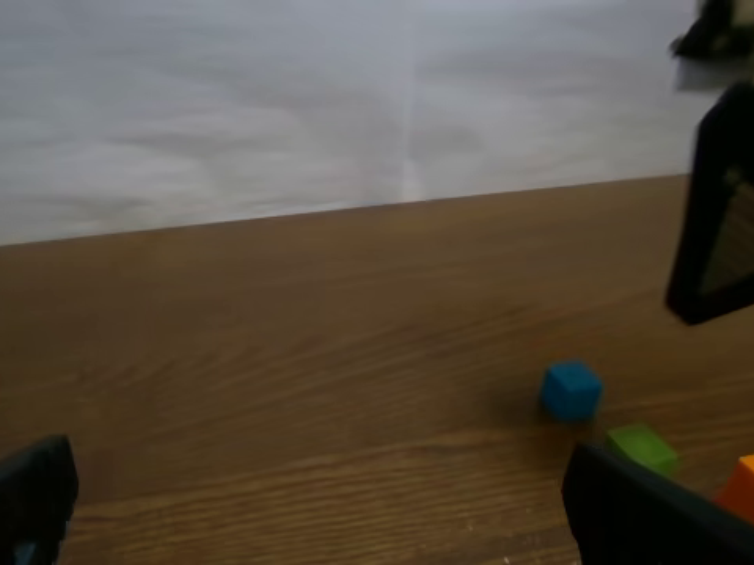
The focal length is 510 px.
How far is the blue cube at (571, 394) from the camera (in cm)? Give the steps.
Actual size ≈ 3.8 cm
Endpoints: (571, 361), (571, 419)
Apparent size = 419 − 361 = 58 px
Depth = focal length × actual size / apparent size = 510 × 3.8 / 58 = 33.4 cm
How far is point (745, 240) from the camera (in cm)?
17.8
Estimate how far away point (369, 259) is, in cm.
54.2
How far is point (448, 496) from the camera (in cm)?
28.8
